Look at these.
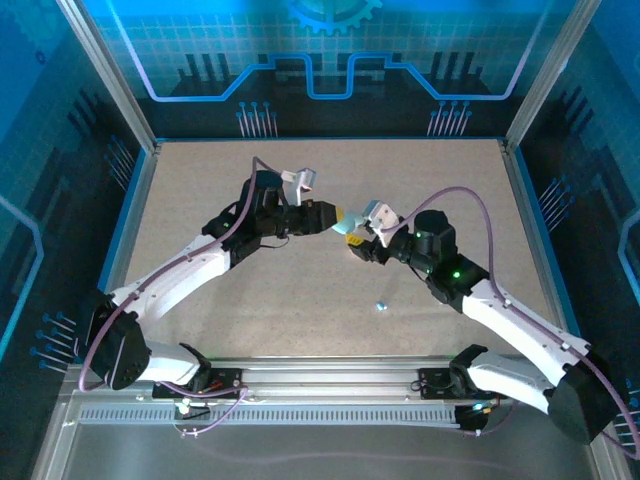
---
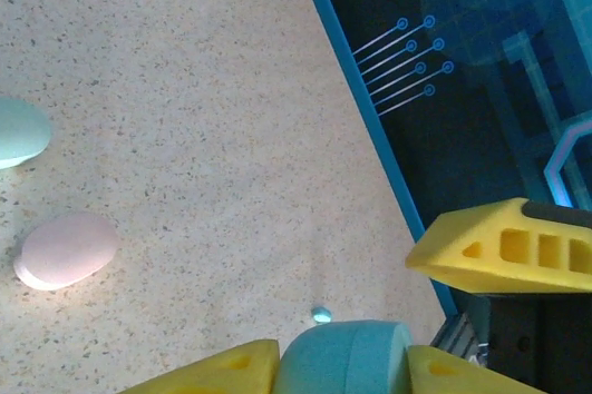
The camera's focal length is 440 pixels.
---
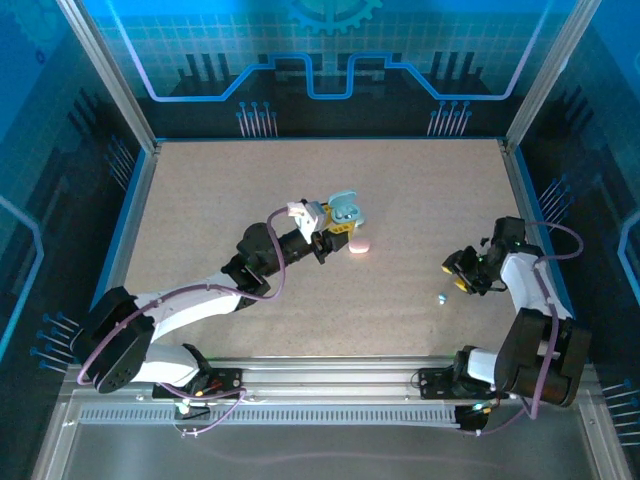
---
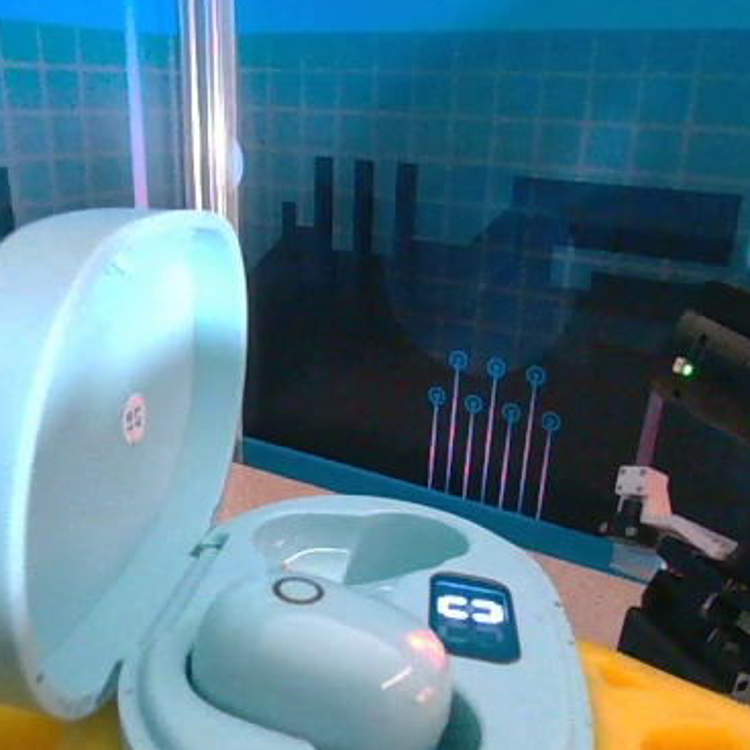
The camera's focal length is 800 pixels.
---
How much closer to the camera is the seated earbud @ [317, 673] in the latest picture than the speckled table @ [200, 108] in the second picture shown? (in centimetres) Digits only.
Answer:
36.7
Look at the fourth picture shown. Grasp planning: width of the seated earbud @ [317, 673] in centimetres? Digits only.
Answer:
1.2
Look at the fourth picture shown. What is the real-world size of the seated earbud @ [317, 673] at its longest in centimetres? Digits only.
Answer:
1.9
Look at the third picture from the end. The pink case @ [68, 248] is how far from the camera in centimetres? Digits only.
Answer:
27.0
